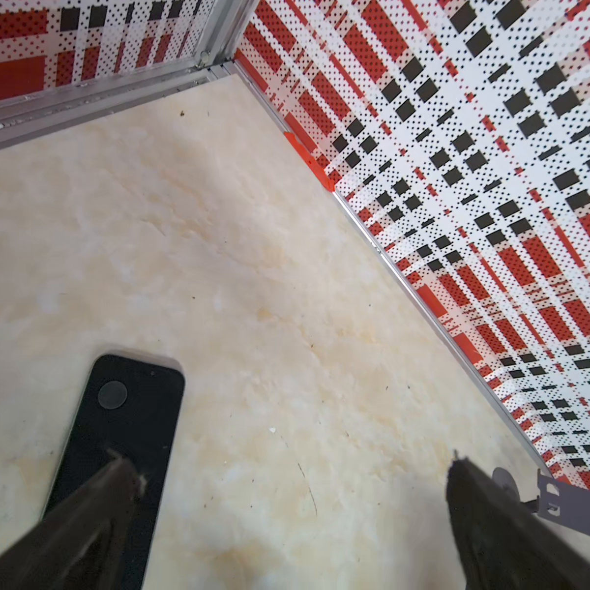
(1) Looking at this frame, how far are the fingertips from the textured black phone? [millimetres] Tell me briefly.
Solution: About 201 mm from the textured black phone.
